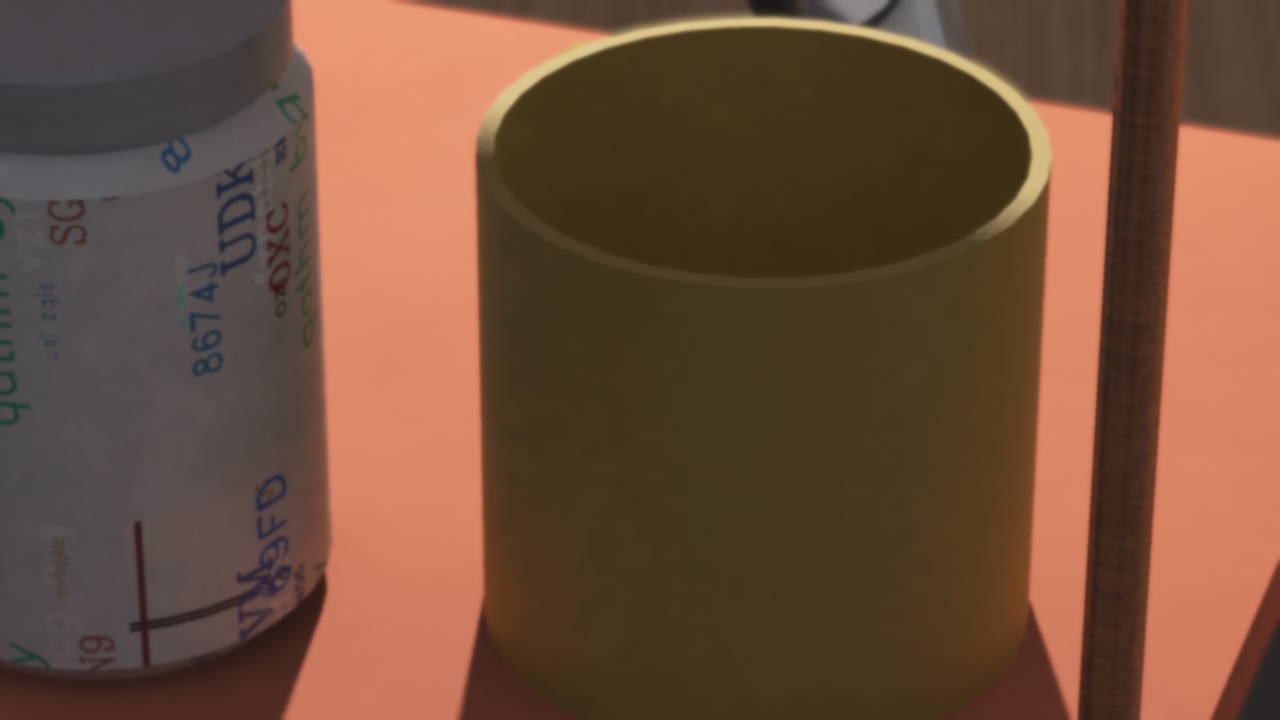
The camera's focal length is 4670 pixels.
need distance the mug at (759,412) to the surface at (320,172)
Use millimeters. No need to be exact. Approx. 222 mm
What's the depth to the mug at (759,412), in millimeters? No need to be exact. Approx. 711 mm
i need the depth for the surface at (477,439)
Use millimeters. No need to be exact. Approx. 826 mm
How far is the surface at (201,95) from where the picture was taken, in millimeters? No need to be exact. Approx. 713 mm
Tell me if the surface at (127,51) is farther away than the surface at (303,3). Reply YES or NO. NO
